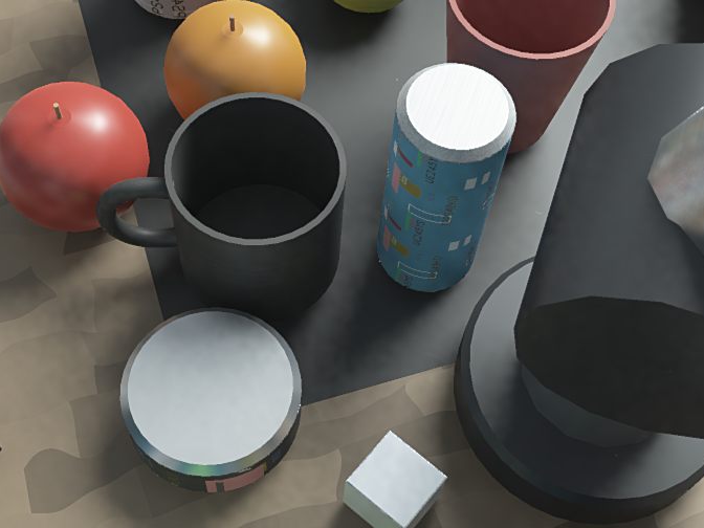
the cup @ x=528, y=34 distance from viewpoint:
24.8 in
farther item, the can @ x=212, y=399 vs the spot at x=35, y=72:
the spot at x=35, y=72
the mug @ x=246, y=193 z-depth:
24.0 in
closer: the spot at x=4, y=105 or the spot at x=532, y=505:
the spot at x=532, y=505
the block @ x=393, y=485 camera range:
19.9 in
